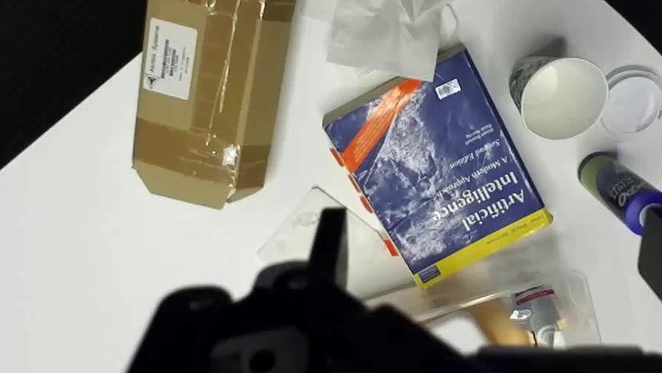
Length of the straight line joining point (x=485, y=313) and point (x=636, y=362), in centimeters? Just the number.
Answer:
61.9
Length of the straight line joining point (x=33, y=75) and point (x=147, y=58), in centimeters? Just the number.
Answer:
102.0
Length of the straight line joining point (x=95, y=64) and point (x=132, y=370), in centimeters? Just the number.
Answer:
147.4
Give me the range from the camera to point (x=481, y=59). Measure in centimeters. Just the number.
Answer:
62.4
